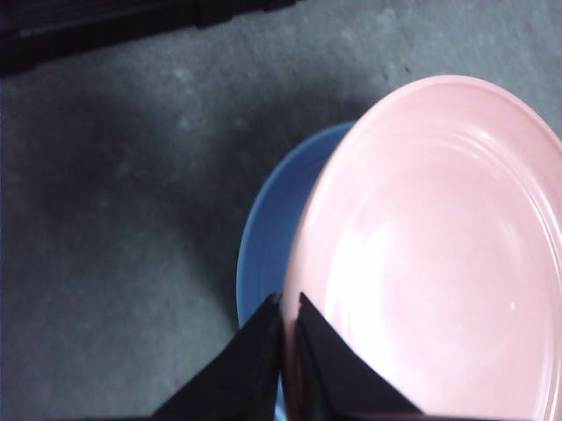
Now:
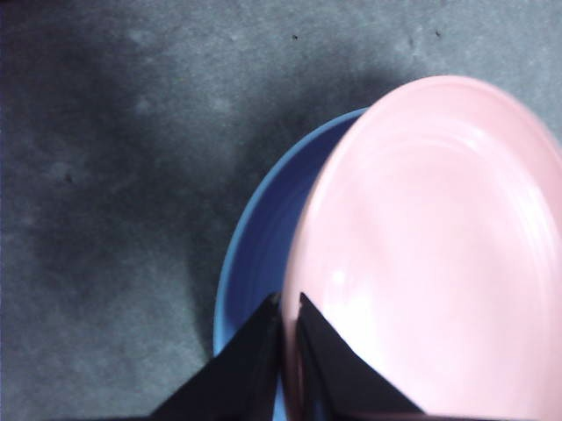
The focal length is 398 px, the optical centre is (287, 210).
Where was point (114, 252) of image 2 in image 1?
[163, 228]
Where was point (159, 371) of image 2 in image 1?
[194, 317]
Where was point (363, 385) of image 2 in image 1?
on the gripper
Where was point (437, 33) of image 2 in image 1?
[407, 69]
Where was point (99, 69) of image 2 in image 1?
[153, 98]
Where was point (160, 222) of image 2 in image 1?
[195, 208]
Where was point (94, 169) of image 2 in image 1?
[149, 169]
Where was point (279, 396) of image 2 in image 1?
moved
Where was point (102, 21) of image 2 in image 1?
[155, 64]
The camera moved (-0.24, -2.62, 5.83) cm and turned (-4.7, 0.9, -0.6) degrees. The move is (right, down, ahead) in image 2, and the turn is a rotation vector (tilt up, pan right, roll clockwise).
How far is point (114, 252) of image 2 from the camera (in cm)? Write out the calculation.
In image 1: (163, 228)
Lens distortion: small
With the camera's turn undone = (163, 228) rotated by (4.7, -0.9, 0.6) degrees = (156, 194)
Parallax in y = 194 - 252 = -58 px
Pixels from centre = 194 - 210 = -16 px
Depth = (focal length * move down - pixels from centre * move ahead) / parallax = (398 * (-2.62) - (-16) * 5.83) / (-58) = (-1042.76 - (-93.28)) / (-58) = -949.48 / (-58) = 16.4 cm
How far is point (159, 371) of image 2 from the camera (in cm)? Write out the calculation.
In image 1: (194, 317)
Lens distortion: small
With the camera's turn undone = (194, 317) rotated by (4.7, -0.9, 0.6) degrees = (188, 282)
Parallax in y = 282 - 371 = -89 px
Pixels from centre = 282 - 210 = 72 px
Depth = (focal length * move down - pixels from centre * move ahead) / parallax = (398 * (-2.62) - 72 * 5.83) / (-89) = (-1042.76 - 419.76) / (-89) = -1462.52 / (-89) = 16.4 cm
